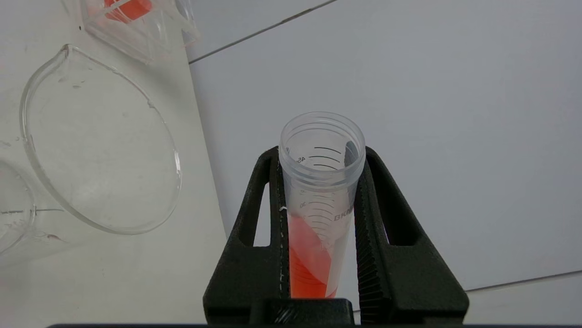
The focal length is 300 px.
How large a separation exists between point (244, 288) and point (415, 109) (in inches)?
13.56

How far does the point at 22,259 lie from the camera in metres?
0.170

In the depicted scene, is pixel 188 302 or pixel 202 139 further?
pixel 202 139

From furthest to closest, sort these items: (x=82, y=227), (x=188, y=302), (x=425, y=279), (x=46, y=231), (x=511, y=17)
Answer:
(x=511, y=17), (x=188, y=302), (x=82, y=227), (x=46, y=231), (x=425, y=279)

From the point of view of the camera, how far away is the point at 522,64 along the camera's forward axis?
332mm

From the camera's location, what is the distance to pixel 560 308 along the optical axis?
1.003 ft

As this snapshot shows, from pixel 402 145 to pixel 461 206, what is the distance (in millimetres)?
95

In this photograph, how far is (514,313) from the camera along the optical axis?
1.037 ft

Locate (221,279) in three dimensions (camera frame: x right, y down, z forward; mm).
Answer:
(-18, 28, 74)

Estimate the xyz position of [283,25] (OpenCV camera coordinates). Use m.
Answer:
(-0.015, -0.201, 0.416)

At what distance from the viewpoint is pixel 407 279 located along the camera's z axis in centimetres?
7.1

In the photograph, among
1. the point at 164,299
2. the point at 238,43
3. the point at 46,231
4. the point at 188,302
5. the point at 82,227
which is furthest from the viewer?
the point at 238,43

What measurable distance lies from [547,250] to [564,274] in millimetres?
28

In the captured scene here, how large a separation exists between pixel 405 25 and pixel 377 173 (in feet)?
1.099

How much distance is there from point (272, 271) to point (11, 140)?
0.673 ft

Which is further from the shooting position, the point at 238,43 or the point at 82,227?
the point at 238,43

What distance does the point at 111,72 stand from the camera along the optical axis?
0.920 feet

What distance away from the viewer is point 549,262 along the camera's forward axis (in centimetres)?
31.1

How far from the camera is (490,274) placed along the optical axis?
32.5 cm

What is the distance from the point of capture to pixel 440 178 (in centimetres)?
34.6

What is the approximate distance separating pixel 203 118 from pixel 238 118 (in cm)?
5.8

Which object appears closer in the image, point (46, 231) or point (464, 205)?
point (46, 231)

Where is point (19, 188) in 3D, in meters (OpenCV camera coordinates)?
(-0.167, 0.013, 0.179)
